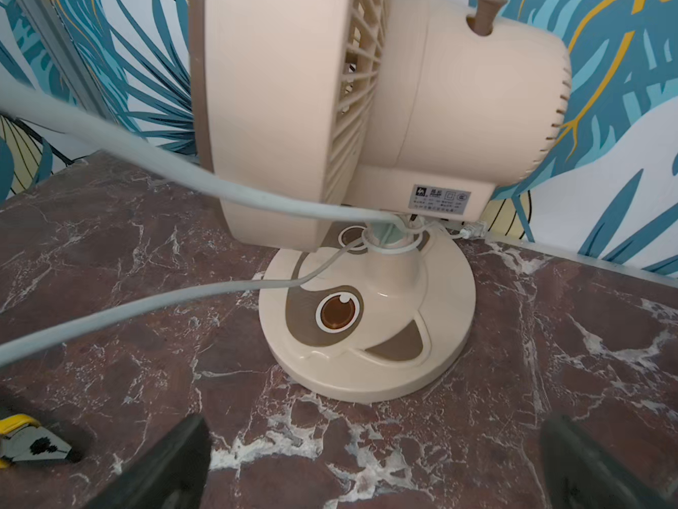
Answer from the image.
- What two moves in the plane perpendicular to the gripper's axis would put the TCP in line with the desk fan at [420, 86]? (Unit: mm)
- It's 24mm to the right and 72mm up.
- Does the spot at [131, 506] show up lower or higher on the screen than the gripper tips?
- In the camera image, the spot at [131, 506] appears lower than the gripper tips.
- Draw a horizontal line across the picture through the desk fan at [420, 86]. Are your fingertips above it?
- No.
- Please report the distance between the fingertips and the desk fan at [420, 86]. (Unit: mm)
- 153mm from the fingertips.
